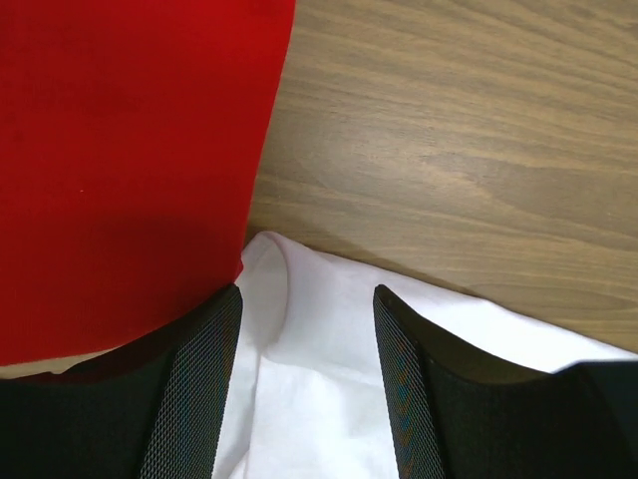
The image puts pixel (576, 266) at a depth of 10 inches.
In the real scene, pixel (371, 169) and pixel (576, 266) are separated by 7 inches, point to point.
The distance of pixel (436, 146) from pixel (406, 234) is about 2 inches.
